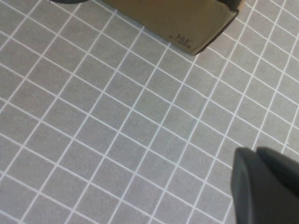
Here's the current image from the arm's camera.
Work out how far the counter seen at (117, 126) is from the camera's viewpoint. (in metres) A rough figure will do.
About 0.40 metres from the camera.
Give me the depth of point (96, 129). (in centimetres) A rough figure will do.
Estimated at 39 centimetres.
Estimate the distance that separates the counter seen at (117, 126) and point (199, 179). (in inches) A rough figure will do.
approx 6 inches
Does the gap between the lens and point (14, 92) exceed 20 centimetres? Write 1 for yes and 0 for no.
1
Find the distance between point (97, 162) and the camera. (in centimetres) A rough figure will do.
It's about 38 centimetres away.
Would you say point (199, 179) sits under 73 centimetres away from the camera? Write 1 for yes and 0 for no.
1
